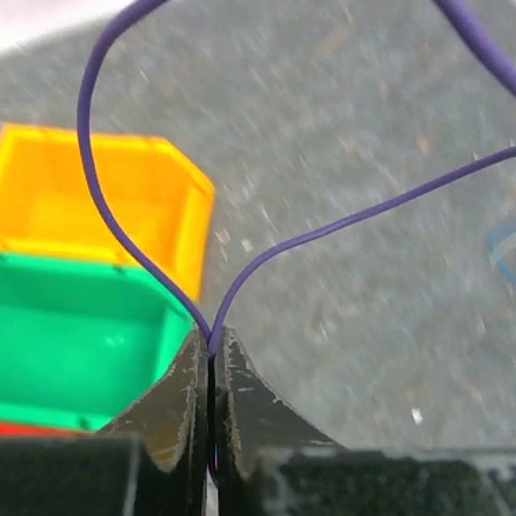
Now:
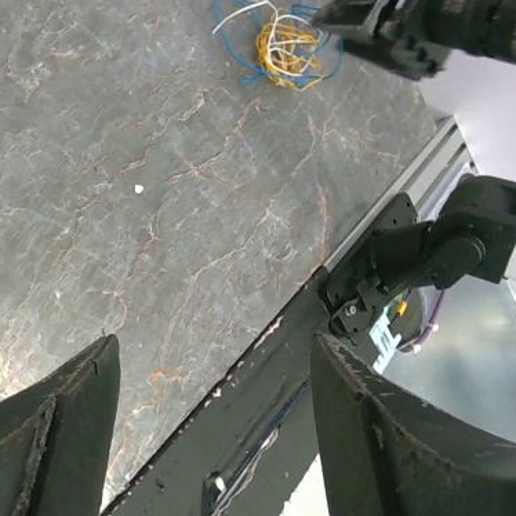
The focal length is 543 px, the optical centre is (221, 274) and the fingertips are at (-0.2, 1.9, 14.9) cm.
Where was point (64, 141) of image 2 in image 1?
[347, 379]
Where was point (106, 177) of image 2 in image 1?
[385, 406]
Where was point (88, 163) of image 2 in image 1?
[368, 395]
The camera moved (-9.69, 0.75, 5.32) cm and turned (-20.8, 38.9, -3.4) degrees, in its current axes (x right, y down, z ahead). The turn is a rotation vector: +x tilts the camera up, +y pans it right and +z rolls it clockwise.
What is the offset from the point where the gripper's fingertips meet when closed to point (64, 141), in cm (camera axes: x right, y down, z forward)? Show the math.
In image 1: (347, 379)
Lens distortion: small
Without the rotation = (347, 379) rotated by (20.8, -38.9, 3.4) degrees = (-47, 167)
Parallax in x = -47 - 64 = -111 px
Pixels from centre = -47 - 221 = -268 px
Depth = (focal length * move right - pixels from centre * move ahead) / parallax = (543 * (-9.69) - (-268) * 5.32) / (-111) = (-5261.67 - (-1425.76)) / (-111) = -3835.91 / (-111) = 34.6 cm
Right of the camera = (x - centre x) * depth / focal length = (64 - 221) * 34.6 / 543 = -10.0 cm
Down from the camera = (y - centre y) * depth / focal length = (141 - 274) * 34.6 / 543 = -8.5 cm
From the fingertips = (right, down, depth) - fingertips = (-10.0, -8.5, 34.6) - (-0.2, 1.9, 14.9) = (-9.8, -10.4, 19.7) cm
Is that point where the fingertips would close? no
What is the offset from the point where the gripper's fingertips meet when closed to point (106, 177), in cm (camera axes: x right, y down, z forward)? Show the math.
In image 1: (385, 406)
Lens distortion: small
Without the rotation = (385, 406) rotated by (20.8, -38.9, 3.4) degrees = (-6, 197)
Parallax in x = -6 - 106 = -112 px
Pixels from centre = -6 - 221 = -227 px
Depth = (focal length * move right - pixels from centre * move ahead) / parallax = (543 * (-9.69) - (-227) * 5.32) / (-112) = (-5261.67 - (-1207.64)) / (-112) = -4054.03 / (-112) = 36.2 cm
Right of the camera = (x - centre x) * depth / focal length = (106 - 221) * 36.2 / 543 = -7.7 cm
Down from the camera = (y - centre y) * depth / focal length = (177 - 274) * 36.2 / 543 = -6.5 cm
From the fingertips = (right, down, depth) - fingertips = (-7.7, -6.5, 36.2) - (-0.2, 1.9, 14.9) = (-7.5, -8.4, 21.3) cm
Is that point where the fingertips would close? no
